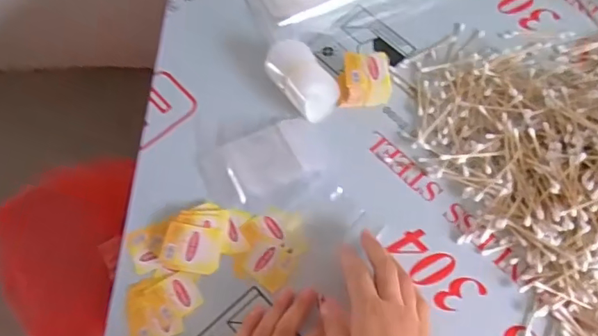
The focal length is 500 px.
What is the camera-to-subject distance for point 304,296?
1.489 feet

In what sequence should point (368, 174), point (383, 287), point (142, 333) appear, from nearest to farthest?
point (383, 287)
point (142, 333)
point (368, 174)

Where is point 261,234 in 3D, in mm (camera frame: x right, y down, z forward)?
(-37, 65, 494)

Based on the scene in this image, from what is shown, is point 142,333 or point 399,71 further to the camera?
point 399,71

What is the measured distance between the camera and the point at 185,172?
52.0cm

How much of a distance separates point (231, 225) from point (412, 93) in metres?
0.243

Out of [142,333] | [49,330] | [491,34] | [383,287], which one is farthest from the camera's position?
[49,330]

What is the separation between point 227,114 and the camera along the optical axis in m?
0.554

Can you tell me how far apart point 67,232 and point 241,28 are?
0.412m

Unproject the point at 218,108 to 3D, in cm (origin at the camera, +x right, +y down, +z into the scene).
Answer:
(-8.8, -6.5, 56.2)

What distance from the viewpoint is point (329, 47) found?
590 mm

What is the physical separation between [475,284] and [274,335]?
194mm

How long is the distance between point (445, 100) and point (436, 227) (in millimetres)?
144

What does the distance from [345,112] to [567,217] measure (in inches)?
9.67

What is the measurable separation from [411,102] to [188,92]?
249mm

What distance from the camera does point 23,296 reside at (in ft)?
2.325

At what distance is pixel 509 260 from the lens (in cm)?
46.2

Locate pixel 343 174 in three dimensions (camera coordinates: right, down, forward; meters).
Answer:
(0.046, 0.007, 0.513)

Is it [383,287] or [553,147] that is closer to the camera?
[383,287]

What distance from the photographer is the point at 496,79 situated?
20.96 inches

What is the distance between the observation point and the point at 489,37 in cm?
57.9

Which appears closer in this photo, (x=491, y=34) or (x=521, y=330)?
(x=521, y=330)

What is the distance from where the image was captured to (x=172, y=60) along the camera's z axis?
597 mm
